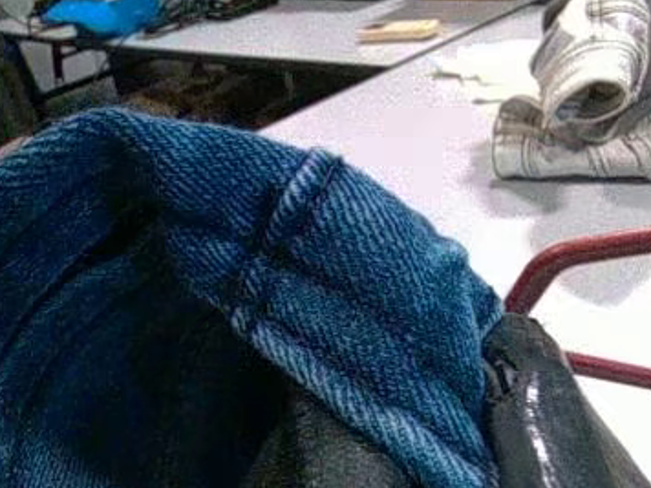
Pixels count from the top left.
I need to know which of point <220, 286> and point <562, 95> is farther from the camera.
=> point <562, 95>
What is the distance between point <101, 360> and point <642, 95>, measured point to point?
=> 0.650 metres
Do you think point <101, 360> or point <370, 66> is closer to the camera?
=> point <101, 360>
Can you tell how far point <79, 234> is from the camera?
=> 0.079 metres
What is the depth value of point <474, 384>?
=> 0.069 metres
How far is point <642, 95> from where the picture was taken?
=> 0.645 metres
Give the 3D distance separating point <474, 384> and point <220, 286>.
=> 0.026 metres
